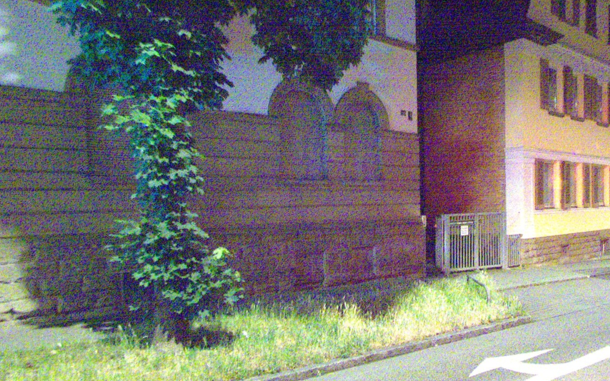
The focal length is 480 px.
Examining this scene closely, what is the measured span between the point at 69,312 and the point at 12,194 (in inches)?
66.6

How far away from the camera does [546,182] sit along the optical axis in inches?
615

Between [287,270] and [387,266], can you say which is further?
[387,266]

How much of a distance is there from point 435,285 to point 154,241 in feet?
19.0

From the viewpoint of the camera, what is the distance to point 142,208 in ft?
16.0

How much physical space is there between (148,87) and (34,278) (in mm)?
3352

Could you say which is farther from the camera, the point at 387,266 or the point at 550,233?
the point at 550,233

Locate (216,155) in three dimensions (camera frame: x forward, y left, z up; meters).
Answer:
(8.35, 1.48, 0.56)

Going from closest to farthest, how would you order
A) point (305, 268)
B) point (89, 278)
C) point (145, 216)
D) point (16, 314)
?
point (145, 216)
point (16, 314)
point (89, 278)
point (305, 268)

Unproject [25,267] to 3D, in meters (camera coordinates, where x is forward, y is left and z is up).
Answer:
(6.64, 3.65, -0.99)

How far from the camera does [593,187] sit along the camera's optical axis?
16.8 m

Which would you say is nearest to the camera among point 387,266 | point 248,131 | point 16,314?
point 16,314

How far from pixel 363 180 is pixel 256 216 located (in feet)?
8.72

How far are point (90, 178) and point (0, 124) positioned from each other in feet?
3.96

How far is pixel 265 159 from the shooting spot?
29.1 feet

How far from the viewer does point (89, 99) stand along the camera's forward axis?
7.40m

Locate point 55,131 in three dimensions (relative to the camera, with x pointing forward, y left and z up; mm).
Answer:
(6958, 3369, 764)

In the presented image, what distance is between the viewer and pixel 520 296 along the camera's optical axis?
363 inches

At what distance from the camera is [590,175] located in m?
16.6

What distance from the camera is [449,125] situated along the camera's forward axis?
16494mm

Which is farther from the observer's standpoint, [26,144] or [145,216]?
[26,144]

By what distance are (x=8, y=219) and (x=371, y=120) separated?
6.96 m

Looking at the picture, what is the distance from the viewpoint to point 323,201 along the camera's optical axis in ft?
31.6
